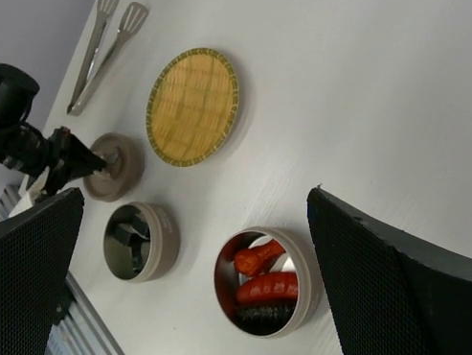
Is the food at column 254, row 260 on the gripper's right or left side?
My answer: right.
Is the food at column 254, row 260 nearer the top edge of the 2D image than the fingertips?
No.
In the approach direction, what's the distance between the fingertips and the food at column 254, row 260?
Roughly 9.1 centimetres.
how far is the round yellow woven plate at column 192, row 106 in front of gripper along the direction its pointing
32.6 centimetres from the fingertips.
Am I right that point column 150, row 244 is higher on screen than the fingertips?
No.
